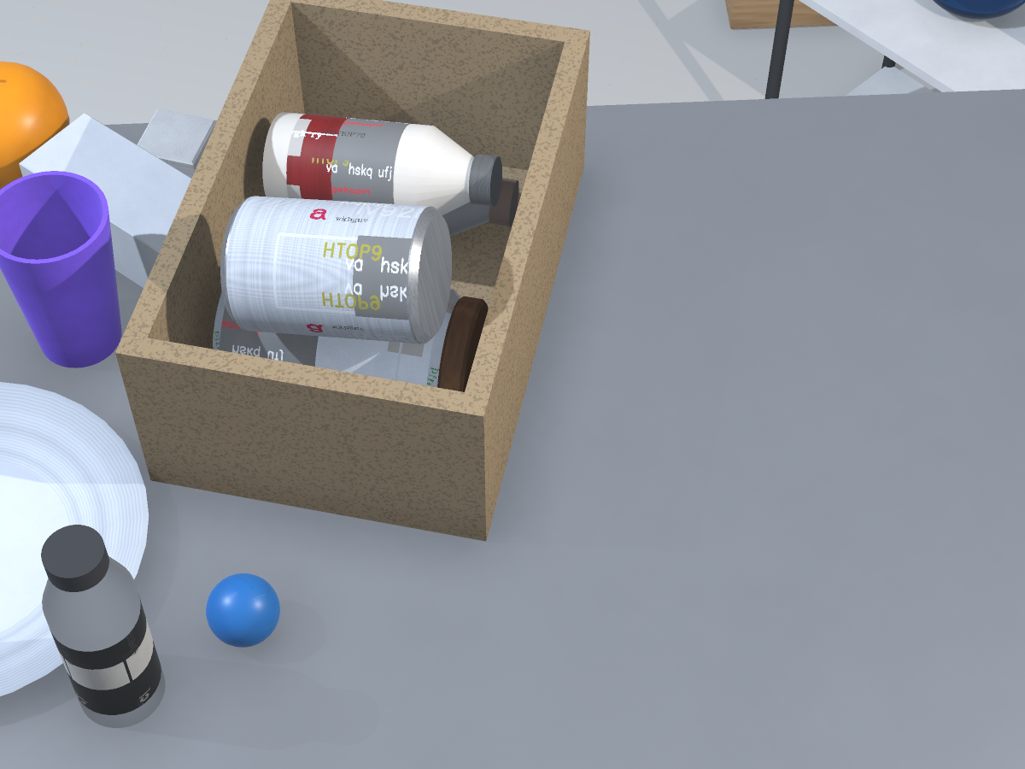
- Which one's further back, the surface at (511, 25) or the ball located at (243, 610)?
(A) the surface at (511, 25)
(B) the ball located at (243, 610)
- A
- Which one's further back, the surface at (660, 48) or the can located at (336, 268)?
(A) the can located at (336, 268)
(B) the surface at (660, 48)
- B
- Which one's further back, the surface at (450, 145) or the surface at (414, 1)?
(A) the surface at (450, 145)
(B) the surface at (414, 1)
- B
- At what distance from the camera does the bottle located at (374, 163) appear?
(A) 1.075 m
(B) 0.562 m
- A
- distance camera the surface at (490, 190)
(A) 0.515 m
(B) 0.746 m
(C) 1.078 m
(D) 0.356 m
- C
- Looking at this photo, what's the depth of the surface at (706, 599)?
(A) 1.016 m
(B) 0.605 m
(C) 0.360 m
(D) 1.706 m
- A
- What is the distance between the camera and the surface at (207, 186)?
(A) 0.550 m
(B) 1.973 m
(C) 1.041 m
- C
